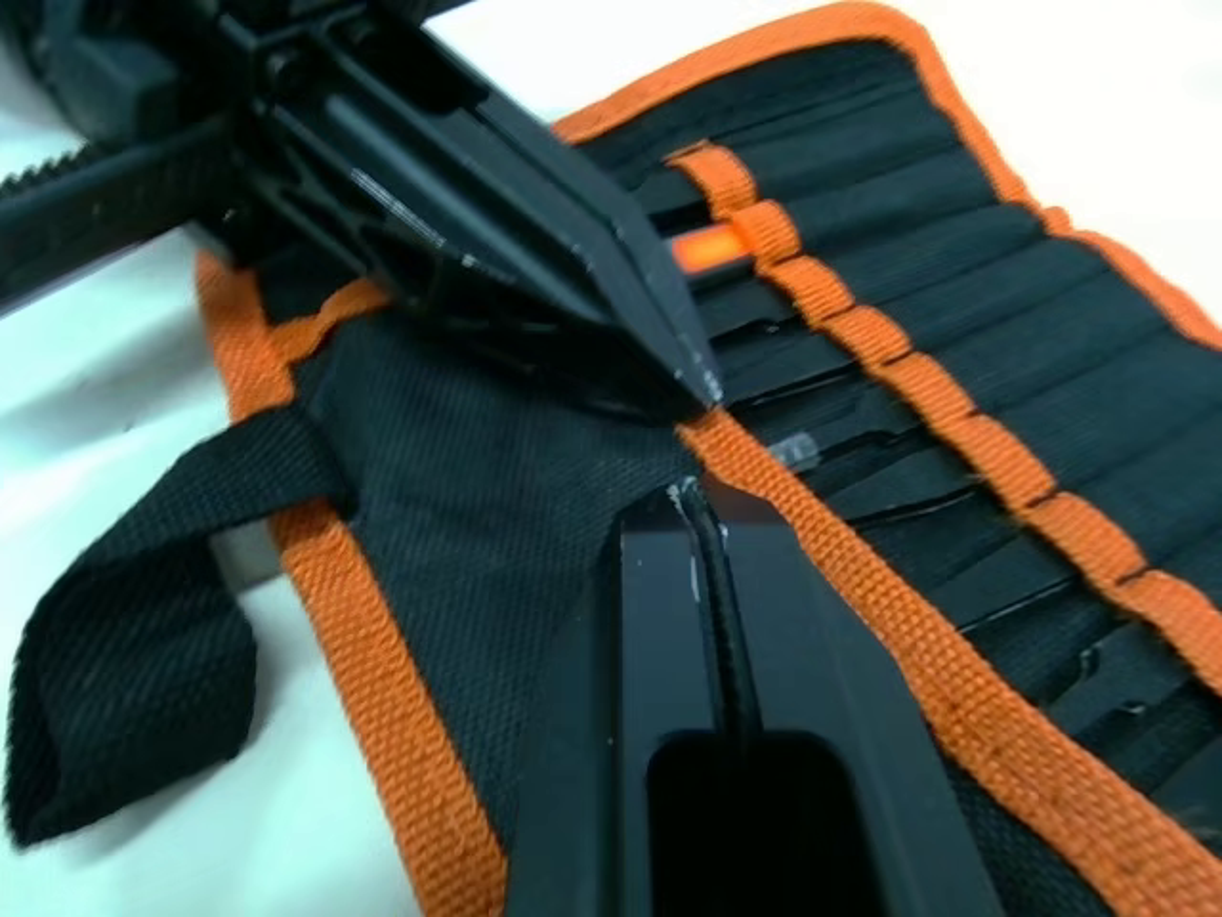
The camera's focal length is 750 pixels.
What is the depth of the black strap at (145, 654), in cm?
9.4
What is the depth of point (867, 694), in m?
0.061
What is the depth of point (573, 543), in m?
0.107
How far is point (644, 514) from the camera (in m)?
0.082
